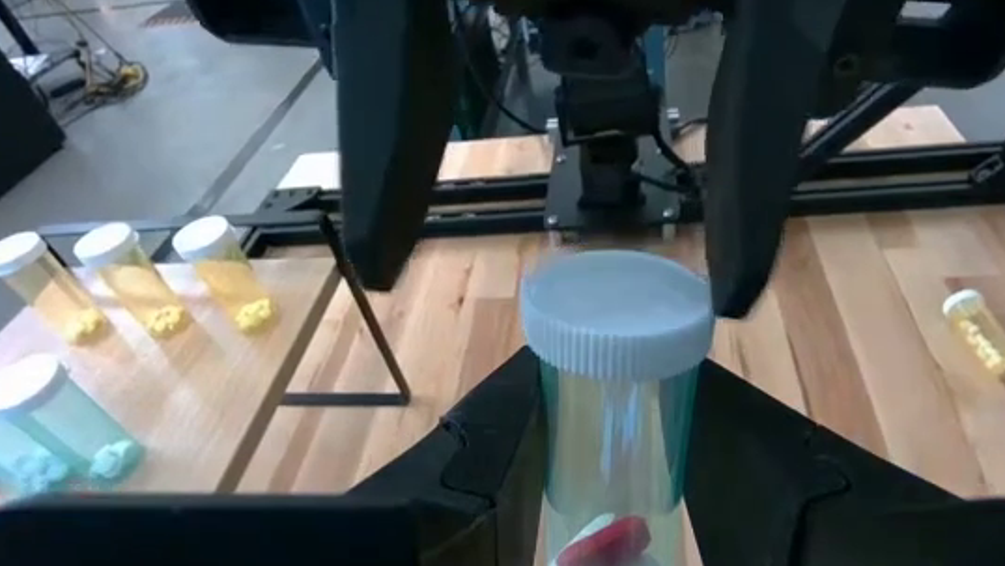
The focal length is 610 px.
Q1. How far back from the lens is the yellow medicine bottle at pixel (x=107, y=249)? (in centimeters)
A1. 29.6 cm

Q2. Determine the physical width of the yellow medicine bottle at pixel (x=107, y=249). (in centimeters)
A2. 2.4 cm

